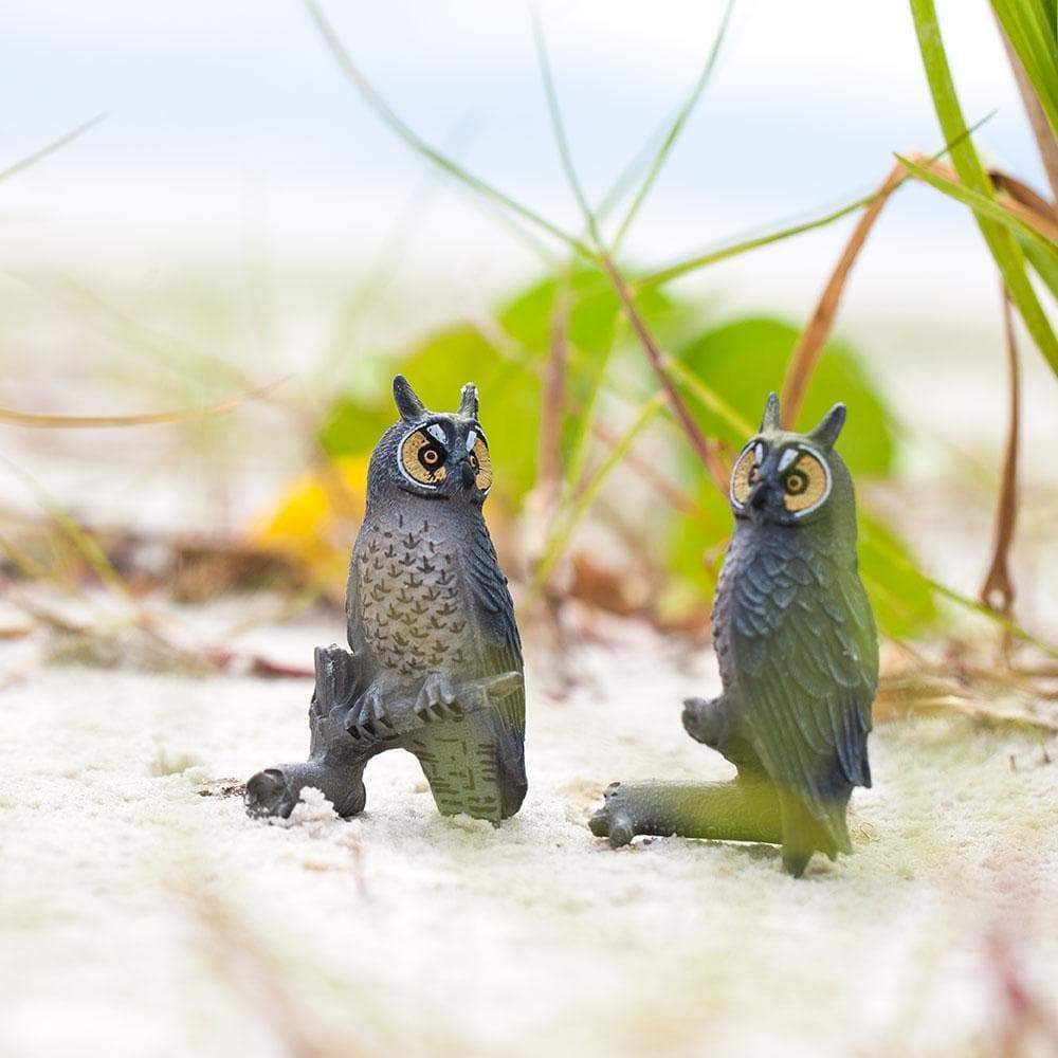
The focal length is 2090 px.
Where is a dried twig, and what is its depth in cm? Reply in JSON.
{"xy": [1008, 486], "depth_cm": 32.7}
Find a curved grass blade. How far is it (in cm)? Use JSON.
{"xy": [785, 231], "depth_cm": 30.3}
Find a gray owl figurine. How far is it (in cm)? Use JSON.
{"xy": [778, 660], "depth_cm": 26.5}
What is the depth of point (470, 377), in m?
0.472
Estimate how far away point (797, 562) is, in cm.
26.7
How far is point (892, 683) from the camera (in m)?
0.334
